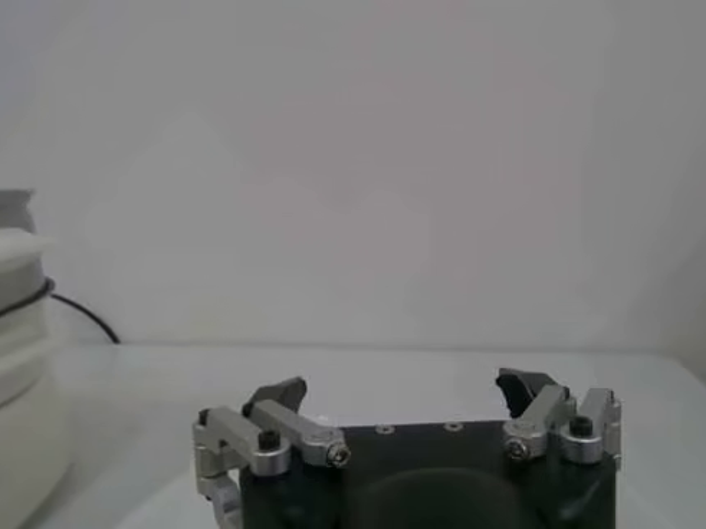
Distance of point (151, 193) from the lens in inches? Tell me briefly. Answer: It's about 24.3 inches away.
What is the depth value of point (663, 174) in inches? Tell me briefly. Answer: It's 18.8 inches away.
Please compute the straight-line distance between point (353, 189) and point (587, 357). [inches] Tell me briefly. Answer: Around 13.3 inches.
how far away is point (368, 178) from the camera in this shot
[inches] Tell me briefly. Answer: It's 21.5 inches away.
